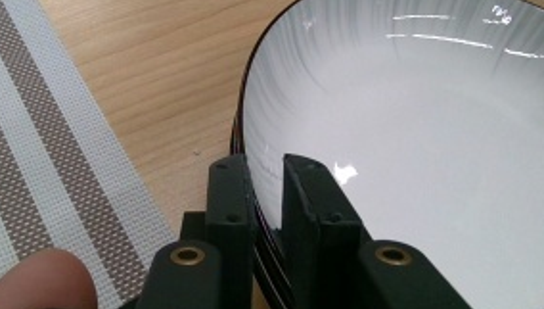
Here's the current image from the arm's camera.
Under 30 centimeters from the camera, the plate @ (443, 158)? yes
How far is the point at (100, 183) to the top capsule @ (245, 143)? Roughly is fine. no top capsule in view
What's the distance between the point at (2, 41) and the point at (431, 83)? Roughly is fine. 19 centimeters
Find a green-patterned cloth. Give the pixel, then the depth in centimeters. not in view
